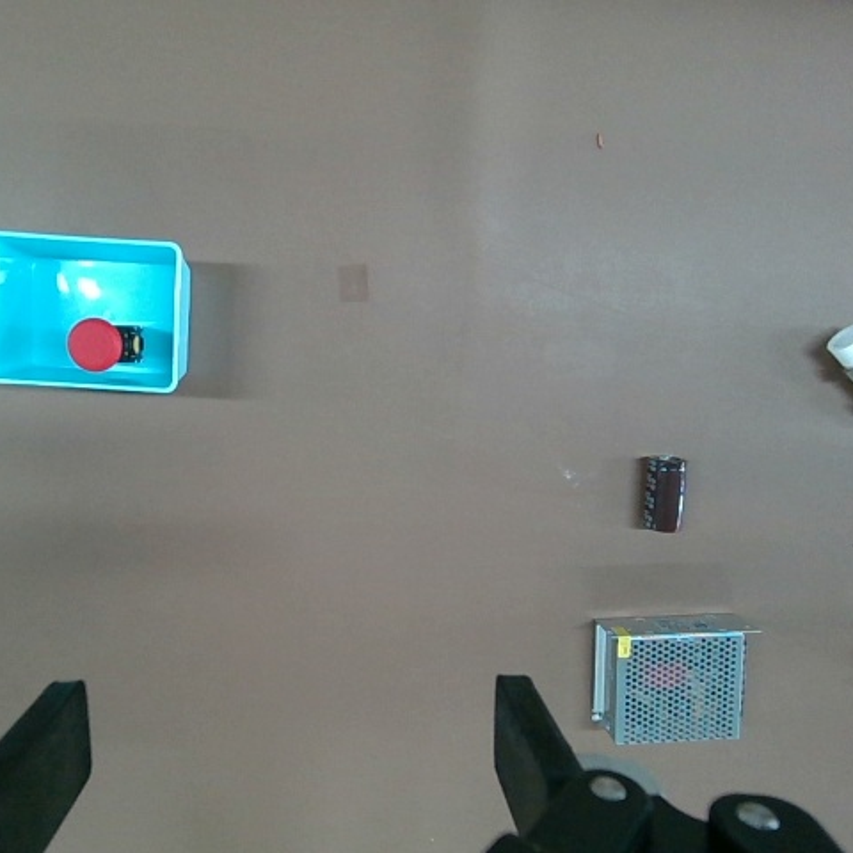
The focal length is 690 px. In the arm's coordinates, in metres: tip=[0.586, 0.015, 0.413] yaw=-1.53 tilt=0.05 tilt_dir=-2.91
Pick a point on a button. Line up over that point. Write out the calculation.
Button: pixel (93, 343)
Going straight down, the gripper lands at: (322, 438)
Gap right in the picture ≈ -0.161 m
Gap up in the picture ≈ 0.084 m
Picture right, in the arm's axes = (cos(yaw), sin(yaw)) = (cos(-1.53), sin(-1.53)) = (0.041, -0.999)
Picture up, in the arm's axes = (-sin(yaw), cos(yaw)) = (0.999, 0.041)
Move = gap right * picture right + gap up * picture up = -0.161 * (0.041, -0.999) + 0.084 * (0.999, 0.041) = (0.077, 0.164) m
Goal = tip + move = (0.586, 0.015) + (0.077, 0.164) = (0.663, 0.179) m
Length of the move = sqrt(0.077^2 + 0.164^2) = 0.181 m
Already lined up (within 0.02 m)? 0.181 >= 0.02, so no
